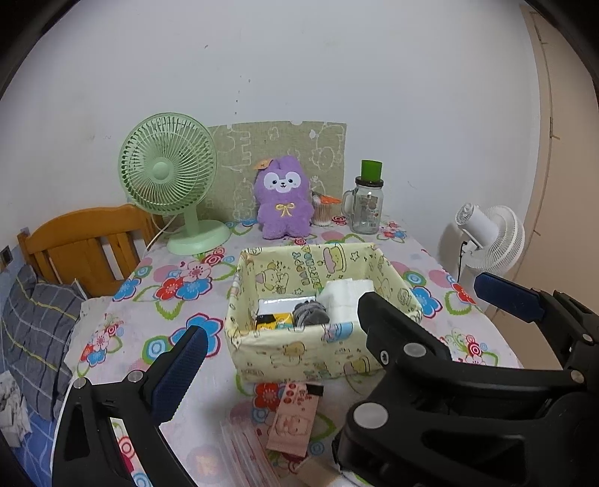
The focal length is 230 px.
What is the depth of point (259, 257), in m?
0.314
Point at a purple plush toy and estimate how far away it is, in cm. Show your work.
Pixel: (281, 186)
Edges: (256, 201), (307, 194)
Size in the image = √((307 − 256)² + (201 − 194)²) = 51 px
Real size ≈ 12.5 cm
Distance = focal length × real size ÷ size in the image = 230 × 12.5 ÷ 51 = 56.4 cm
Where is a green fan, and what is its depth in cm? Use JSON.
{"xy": [167, 161], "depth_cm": 33.7}
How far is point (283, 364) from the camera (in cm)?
21.0
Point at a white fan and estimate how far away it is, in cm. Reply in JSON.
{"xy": [496, 232], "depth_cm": 57.0}
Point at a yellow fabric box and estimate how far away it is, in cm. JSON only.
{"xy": [315, 352], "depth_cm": 20.3}
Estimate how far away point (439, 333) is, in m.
0.295
